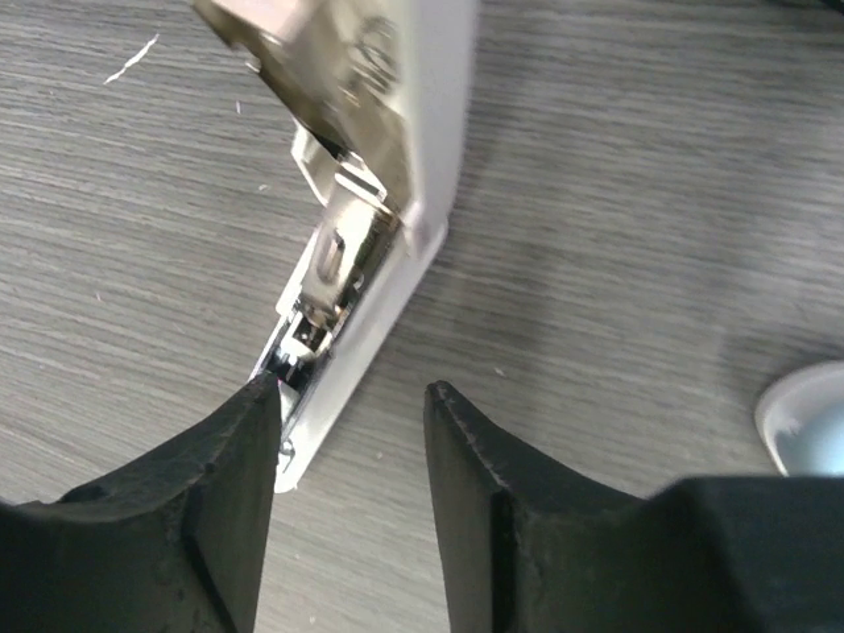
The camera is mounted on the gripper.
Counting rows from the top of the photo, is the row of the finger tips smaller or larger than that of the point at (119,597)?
Smaller.
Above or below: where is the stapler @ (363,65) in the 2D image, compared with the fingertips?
Above.
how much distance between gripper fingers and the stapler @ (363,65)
Approximately 9.0cm.
